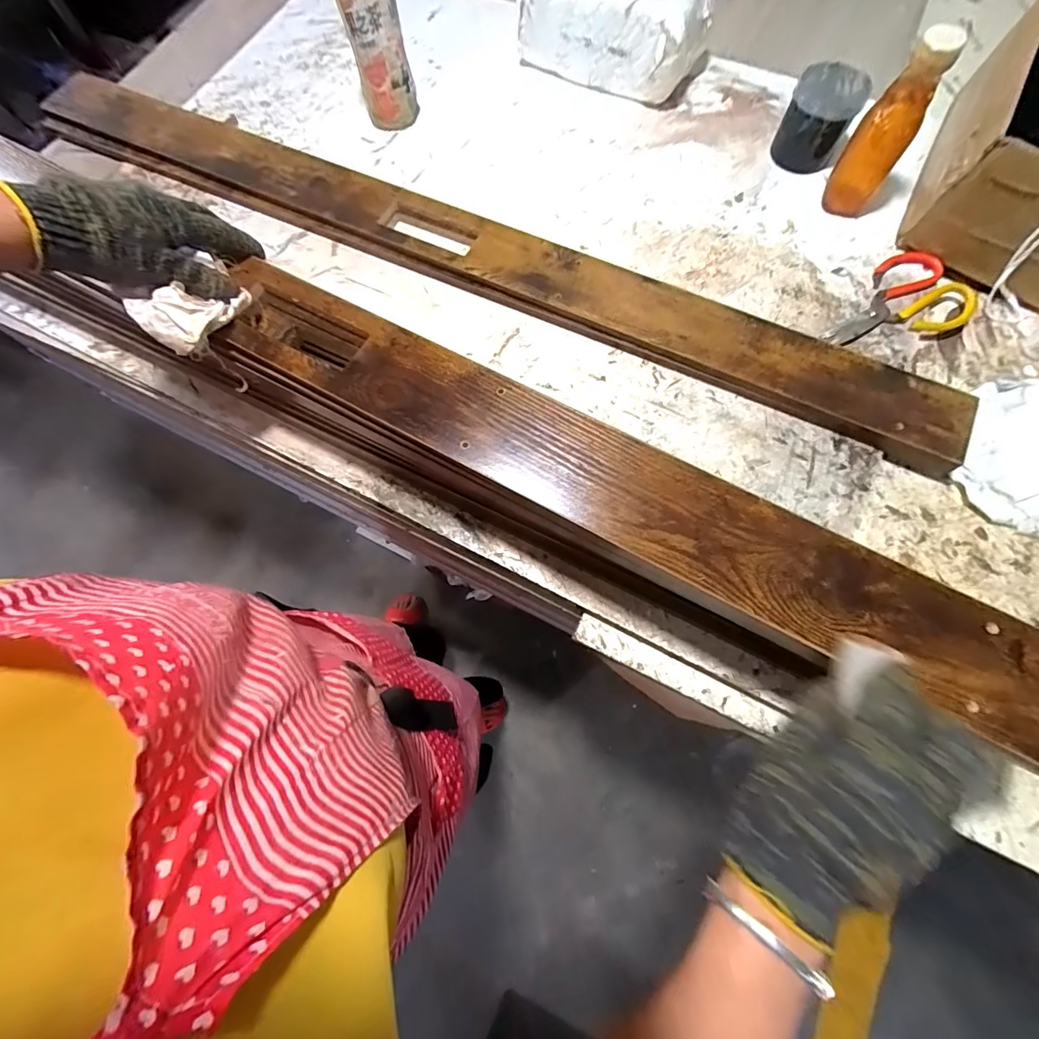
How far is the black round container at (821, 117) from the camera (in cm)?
57.8
